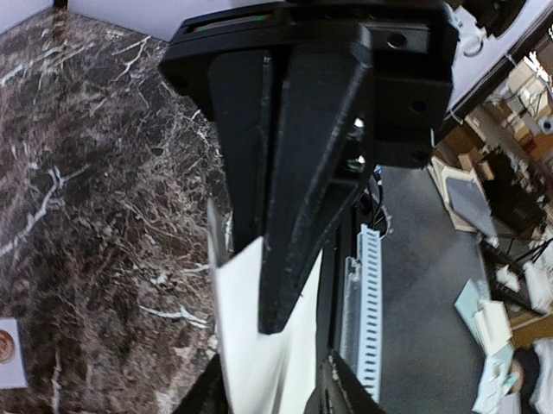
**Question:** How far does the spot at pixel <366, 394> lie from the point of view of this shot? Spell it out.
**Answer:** sixty-four millimetres

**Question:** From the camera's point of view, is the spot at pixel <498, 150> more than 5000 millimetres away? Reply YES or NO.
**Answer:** NO

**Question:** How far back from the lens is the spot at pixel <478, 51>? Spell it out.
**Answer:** three hundred one millimetres

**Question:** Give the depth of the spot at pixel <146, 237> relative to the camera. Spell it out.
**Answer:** three hundred nine millimetres

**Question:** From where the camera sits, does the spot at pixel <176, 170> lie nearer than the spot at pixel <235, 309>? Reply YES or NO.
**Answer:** NO

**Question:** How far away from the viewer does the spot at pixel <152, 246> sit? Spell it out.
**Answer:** three hundred seven millimetres

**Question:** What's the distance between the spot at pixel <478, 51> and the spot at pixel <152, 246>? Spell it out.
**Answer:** four hundred ninety-four millimetres

